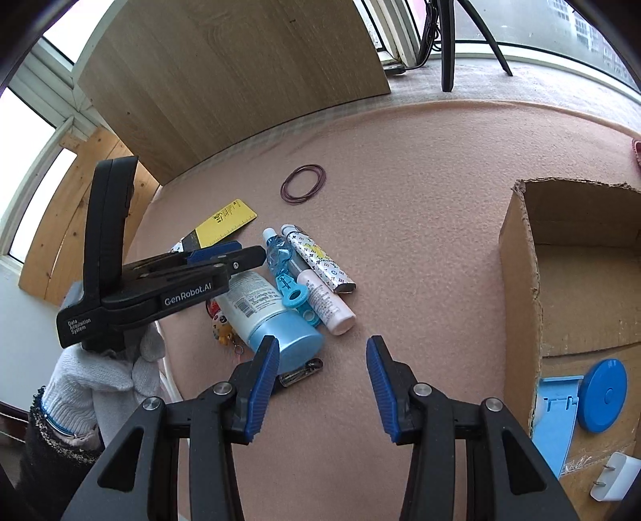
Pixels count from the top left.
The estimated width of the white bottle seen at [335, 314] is 17 mm.
